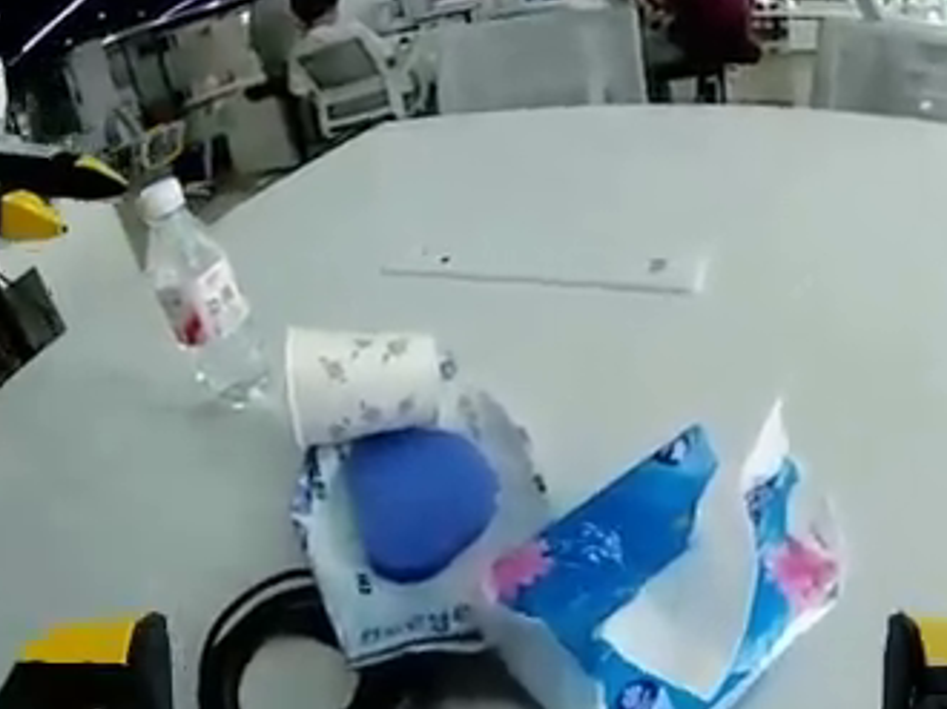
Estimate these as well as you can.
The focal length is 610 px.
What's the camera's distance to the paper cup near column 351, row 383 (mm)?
325 millimetres, roughly.
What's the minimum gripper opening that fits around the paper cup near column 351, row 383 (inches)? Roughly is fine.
About 2 inches.
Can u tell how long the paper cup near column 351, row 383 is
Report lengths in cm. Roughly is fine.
That's around 9 centimetres.
